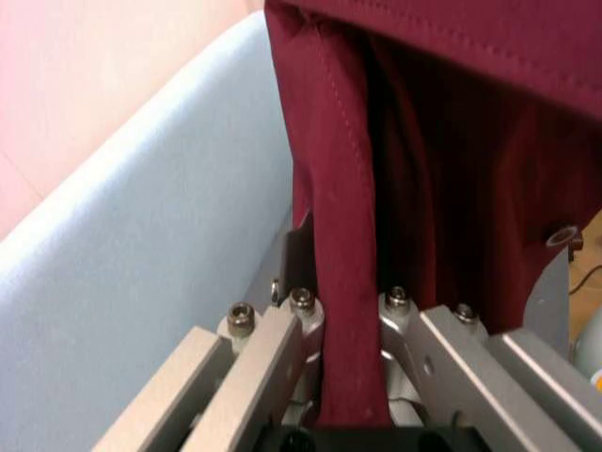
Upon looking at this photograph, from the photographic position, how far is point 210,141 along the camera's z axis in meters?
0.67

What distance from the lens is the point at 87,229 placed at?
47.4 centimetres

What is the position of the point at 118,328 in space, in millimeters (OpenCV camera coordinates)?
(-305, 126, 516)

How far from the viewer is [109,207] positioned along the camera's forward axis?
49.9 cm

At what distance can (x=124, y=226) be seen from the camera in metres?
0.52

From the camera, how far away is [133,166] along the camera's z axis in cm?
53.2

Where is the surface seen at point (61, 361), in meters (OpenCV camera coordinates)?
(-0.351, 0.147, 0.448)

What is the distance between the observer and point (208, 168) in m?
0.66

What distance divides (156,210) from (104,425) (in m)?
0.28

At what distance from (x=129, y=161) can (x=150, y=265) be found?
0.14 meters

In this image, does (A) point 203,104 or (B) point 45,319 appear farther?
(A) point 203,104

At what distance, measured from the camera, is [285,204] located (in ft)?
2.94

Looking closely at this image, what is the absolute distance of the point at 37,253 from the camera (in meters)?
0.43

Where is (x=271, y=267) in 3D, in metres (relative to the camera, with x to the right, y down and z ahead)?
(-0.067, 0.074, 0.777)

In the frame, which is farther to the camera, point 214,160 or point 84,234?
point 214,160

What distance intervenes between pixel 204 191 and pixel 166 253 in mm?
130

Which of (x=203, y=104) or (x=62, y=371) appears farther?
(x=203, y=104)

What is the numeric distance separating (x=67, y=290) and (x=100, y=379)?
123mm

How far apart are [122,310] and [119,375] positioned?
8.3cm

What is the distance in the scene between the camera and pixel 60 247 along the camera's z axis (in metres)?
0.45

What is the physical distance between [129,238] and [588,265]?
3.794 feet
